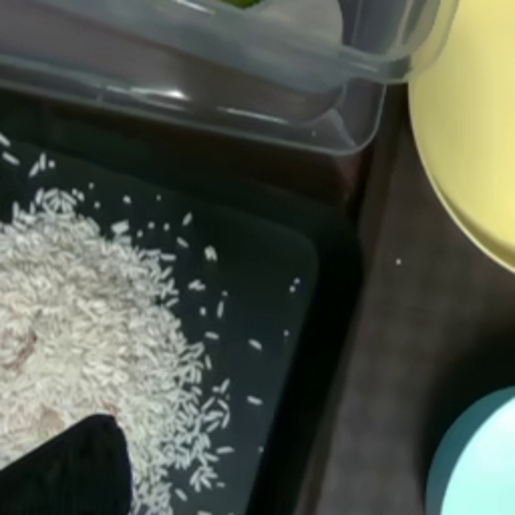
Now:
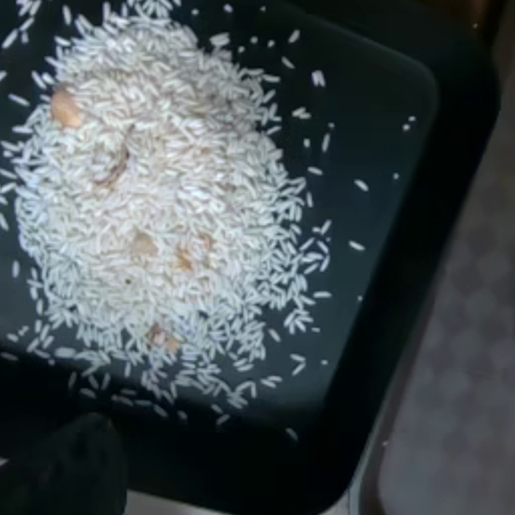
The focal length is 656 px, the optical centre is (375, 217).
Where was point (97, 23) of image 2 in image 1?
[7, 221]
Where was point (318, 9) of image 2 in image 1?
[207, 196]
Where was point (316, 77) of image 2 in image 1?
[209, 252]
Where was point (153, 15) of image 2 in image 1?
[59, 210]
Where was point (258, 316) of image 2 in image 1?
[164, 478]
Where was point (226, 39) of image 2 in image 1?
[125, 226]
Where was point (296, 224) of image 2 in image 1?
[197, 386]
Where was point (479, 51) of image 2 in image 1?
[344, 225]
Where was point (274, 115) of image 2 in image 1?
[172, 289]
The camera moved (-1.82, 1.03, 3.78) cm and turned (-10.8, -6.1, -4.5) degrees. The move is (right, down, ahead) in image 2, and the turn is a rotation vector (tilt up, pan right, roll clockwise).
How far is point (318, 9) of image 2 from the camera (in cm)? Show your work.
Match in image 1: (207, 196)
Lens distortion: small
Corrected for the turn = (207, 196) rotated by (10.8, 6.1, 4.5) degrees = (284, 61)
Parallax in y = 61 - 9 = 52 px
Pixels from centre = 61 - 217 = -156 px
Depth = (focal length * move down - pixels from centre * move ahead) / parallax = (656 * 1.03 - (-156) * 3.78) / 52 = (675.68 - (-589.68)) / 52 = 1265.36 / 52 = 24.3 cm
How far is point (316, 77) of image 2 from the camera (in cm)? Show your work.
Match in image 1: (209, 252)
Lens distortion: small
Corrected for the turn = (209, 252) rotated by (10.8, 6.1, 4.5) degrees = (283, 118)
Parallax in y = 118 - 77 = 41 px
Pixels from centre = 118 - 217 = -99 px
Depth = (focal length * move down - pixels from centre * move ahead) / parallax = (656 * 1.03 - (-99) * 3.78) / 41 = (675.68 - (-374.22)) / 41 = 1049.9 / 41 = 25.6 cm
